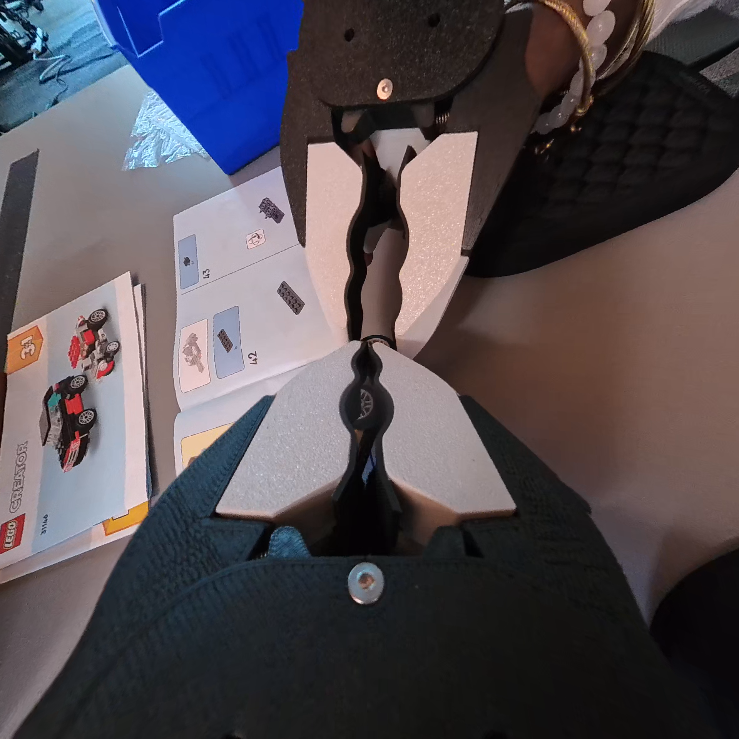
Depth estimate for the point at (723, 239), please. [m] 0.167 m
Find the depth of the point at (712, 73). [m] 1.022 m
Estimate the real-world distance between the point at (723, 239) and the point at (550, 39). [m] 0.139 m
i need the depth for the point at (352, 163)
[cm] 12.4 cm
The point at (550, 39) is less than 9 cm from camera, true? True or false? false
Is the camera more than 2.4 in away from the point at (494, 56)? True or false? true
